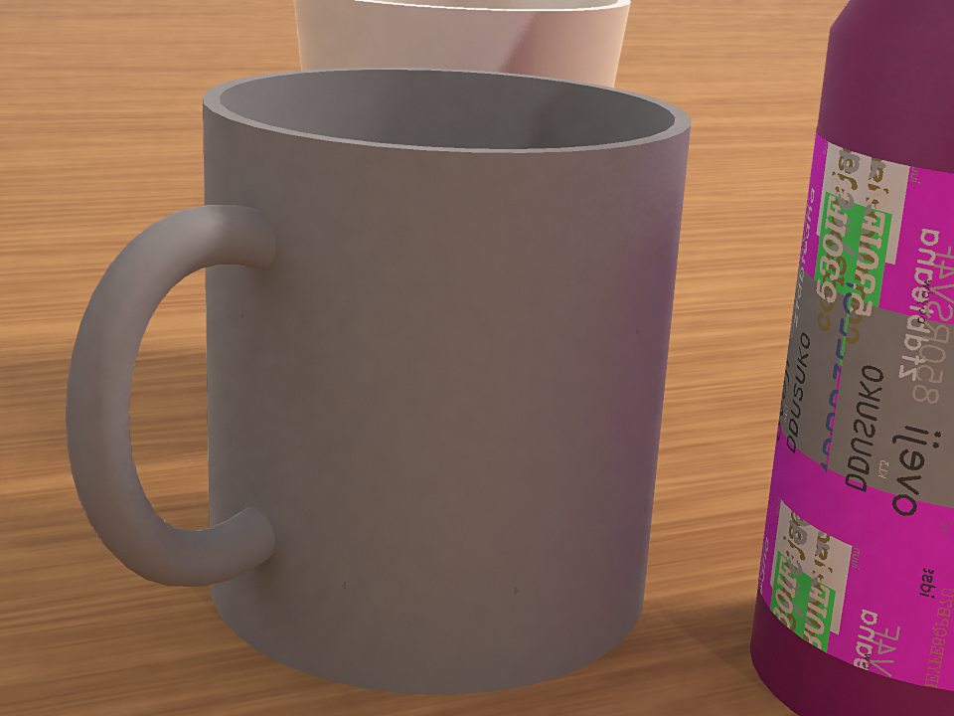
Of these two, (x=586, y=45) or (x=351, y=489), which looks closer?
(x=351, y=489)

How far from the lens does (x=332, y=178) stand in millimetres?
229

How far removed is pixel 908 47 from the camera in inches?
8.50

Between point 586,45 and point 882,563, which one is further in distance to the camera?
point 586,45

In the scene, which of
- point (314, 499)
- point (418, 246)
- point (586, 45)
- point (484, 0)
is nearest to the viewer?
point (418, 246)

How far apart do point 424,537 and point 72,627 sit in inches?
2.99

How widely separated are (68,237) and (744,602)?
1.092ft

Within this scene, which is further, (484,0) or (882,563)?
(484,0)

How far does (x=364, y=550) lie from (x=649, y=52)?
0.953m

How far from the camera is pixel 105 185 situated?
61.8cm

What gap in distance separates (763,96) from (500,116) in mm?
680

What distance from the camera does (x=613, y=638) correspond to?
27.5 cm

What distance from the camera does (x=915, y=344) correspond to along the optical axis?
0.225 m

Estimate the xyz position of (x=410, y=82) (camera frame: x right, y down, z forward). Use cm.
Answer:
(-1.4, -5.9, 30.7)

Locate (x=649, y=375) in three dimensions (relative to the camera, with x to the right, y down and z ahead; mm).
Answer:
(32, 3, 261)

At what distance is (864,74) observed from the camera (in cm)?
22.4

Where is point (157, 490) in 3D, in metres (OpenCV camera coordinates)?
(-0.074, 0.031, 0.332)

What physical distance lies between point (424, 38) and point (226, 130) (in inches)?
3.72

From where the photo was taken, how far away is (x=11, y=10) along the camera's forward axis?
1199 millimetres

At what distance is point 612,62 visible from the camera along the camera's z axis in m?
0.353

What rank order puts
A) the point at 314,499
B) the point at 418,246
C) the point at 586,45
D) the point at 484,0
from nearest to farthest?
the point at 418,246, the point at 314,499, the point at 586,45, the point at 484,0

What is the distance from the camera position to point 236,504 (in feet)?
0.866

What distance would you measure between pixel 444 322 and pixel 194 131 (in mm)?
539
